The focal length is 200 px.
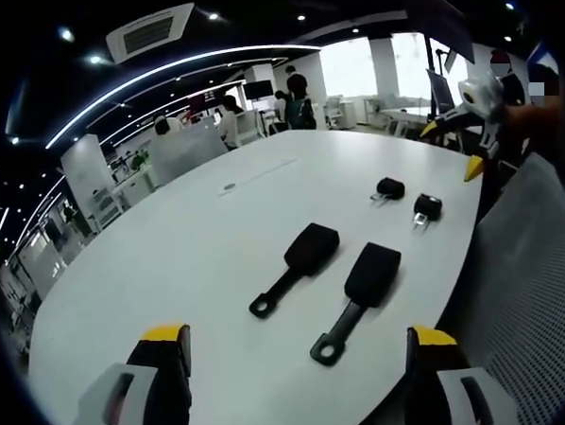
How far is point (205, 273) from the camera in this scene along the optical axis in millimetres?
312

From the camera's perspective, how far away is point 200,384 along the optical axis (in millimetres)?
151

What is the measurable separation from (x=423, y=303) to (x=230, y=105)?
10.173ft

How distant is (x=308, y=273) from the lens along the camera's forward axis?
9.79 inches

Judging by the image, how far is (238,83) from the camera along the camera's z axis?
5.636 meters

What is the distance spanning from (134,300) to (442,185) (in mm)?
715

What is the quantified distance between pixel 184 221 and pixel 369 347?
20.44 inches

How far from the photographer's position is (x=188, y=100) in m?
2.874

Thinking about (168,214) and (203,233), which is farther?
(168,214)

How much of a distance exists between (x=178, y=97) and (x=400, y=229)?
7234 millimetres

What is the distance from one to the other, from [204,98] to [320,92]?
328.4 centimetres

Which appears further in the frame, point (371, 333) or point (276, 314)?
point (276, 314)

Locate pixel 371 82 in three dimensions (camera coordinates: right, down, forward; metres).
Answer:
(1.937, -3.035, 3.550)

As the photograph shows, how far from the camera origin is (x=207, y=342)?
0.662ft

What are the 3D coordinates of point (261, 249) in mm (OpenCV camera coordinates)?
(-36, 61, 329)

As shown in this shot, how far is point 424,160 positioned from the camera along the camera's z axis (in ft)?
1.608

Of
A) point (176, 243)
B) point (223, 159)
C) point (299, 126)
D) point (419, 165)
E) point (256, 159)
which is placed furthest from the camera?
point (299, 126)

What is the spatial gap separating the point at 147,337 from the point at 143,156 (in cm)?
389.4

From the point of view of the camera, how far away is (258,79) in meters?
5.219

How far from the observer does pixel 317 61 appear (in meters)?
4.347

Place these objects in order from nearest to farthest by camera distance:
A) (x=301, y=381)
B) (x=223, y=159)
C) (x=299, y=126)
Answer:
(x=301, y=381), (x=223, y=159), (x=299, y=126)

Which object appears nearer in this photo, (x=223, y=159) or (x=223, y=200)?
(x=223, y=200)

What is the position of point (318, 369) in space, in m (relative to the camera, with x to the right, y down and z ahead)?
(0.033, 0.154, 0.150)
